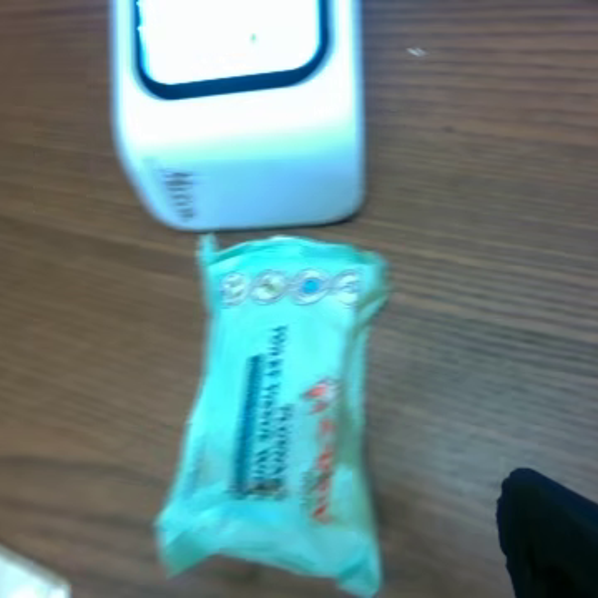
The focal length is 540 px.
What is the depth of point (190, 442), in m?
0.21
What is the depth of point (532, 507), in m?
0.09
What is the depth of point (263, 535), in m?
0.18
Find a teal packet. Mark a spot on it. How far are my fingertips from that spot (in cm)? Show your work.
Where the fingertips would meet: pixel (240, 494), depth: about 9.5 cm
Teal packet: pixel (269, 499), depth: about 18.7 cm
Ahead = object depth - fingertip depth = 18.7 - 9.5 = 9.2 cm
Right of the fingertips: about 1.0 cm
Down from the fingertips: about 3.6 cm
Total distance = sqrt(ahead^2 + right^2 + down^2) = sqrt(9.2^2 + 1.0^2 + 3.6^2) = 9.9 cm
